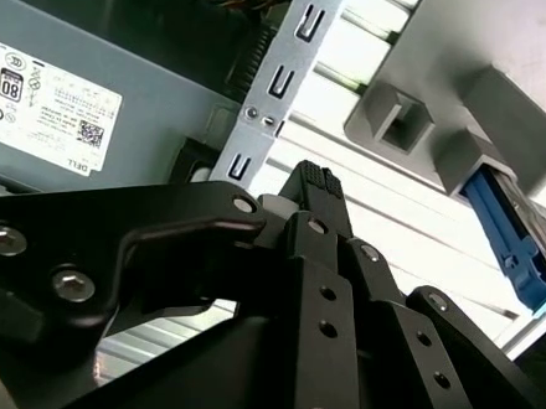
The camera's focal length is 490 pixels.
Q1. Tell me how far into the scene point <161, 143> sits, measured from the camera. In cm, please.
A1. 20.6 centimeters

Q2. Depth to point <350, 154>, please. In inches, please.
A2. 14.9 inches

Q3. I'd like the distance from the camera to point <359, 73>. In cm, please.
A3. 34.6 centimeters

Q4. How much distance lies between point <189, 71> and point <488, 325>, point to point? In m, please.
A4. 0.390 meters

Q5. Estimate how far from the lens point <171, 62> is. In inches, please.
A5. 7.8 inches

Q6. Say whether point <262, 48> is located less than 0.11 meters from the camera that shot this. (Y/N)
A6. N

